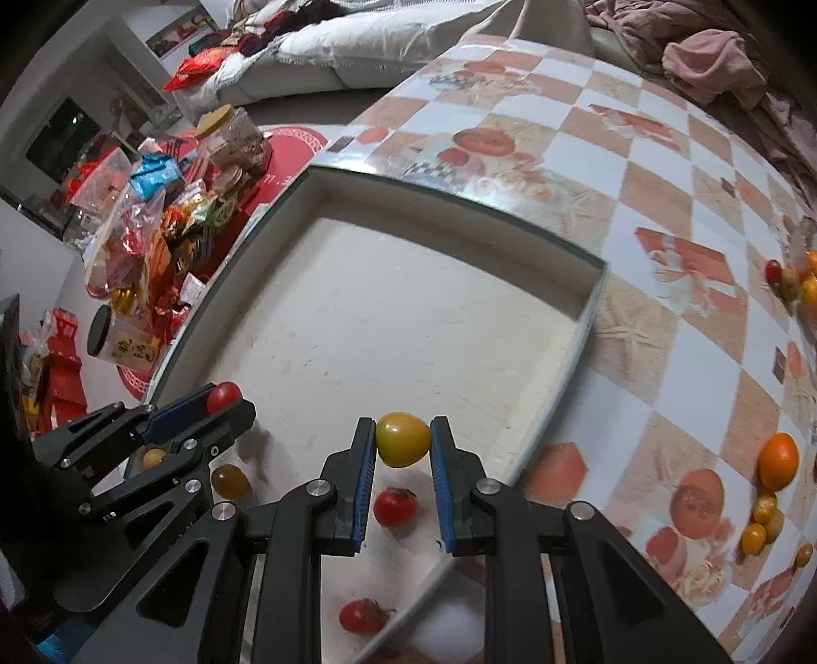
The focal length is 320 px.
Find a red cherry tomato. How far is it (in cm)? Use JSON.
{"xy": [395, 505], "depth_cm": 13.1}
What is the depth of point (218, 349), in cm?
20.6
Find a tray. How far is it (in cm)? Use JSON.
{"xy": [370, 296], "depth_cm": 18.7}
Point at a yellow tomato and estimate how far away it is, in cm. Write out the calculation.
Position in the image: (401, 434)
Opposite edges: (403, 412), (403, 467)
Size in pixels = 467 - 412 = 55 px
Real size: about 2.0 cm
Depth = focal length * real size / size in pixels = 320 * 2.0 / 55 = 11.6 cm
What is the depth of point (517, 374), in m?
0.15
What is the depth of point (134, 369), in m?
0.44
